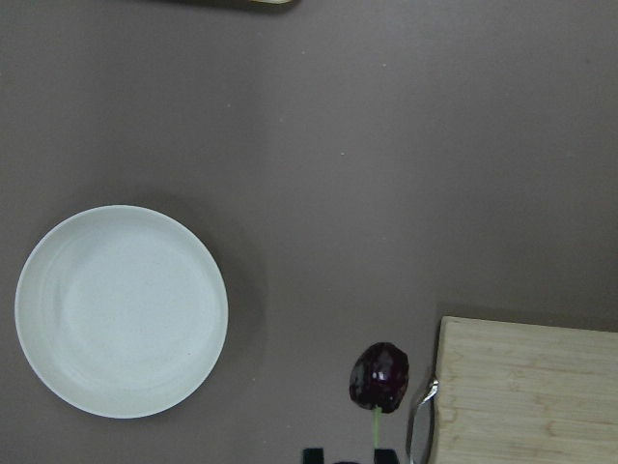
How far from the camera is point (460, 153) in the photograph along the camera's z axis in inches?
17.28

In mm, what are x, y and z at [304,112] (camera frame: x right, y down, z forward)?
(-5, -116, 437)

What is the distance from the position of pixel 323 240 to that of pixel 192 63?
0.21m

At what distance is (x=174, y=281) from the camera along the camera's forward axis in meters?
0.44

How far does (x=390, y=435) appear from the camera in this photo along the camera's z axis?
1.462ft

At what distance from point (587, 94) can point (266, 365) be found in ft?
1.36

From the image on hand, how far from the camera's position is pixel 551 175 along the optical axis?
44.0 cm

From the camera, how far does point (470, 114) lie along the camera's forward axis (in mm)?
438

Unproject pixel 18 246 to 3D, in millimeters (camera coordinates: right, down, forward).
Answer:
(-288, 16, 441)

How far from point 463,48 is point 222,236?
29.9 cm

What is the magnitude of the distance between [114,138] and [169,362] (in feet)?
0.74

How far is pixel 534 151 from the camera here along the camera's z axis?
0.44 meters

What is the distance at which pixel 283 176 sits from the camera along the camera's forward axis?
43.9 cm

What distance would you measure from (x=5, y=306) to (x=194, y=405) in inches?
8.34

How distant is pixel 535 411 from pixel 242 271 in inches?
12.44

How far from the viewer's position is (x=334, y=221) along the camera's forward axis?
44.1 centimetres

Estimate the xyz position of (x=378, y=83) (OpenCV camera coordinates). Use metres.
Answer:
(0.066, -0.144, 0.437)

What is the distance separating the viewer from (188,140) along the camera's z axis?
17.24 inches
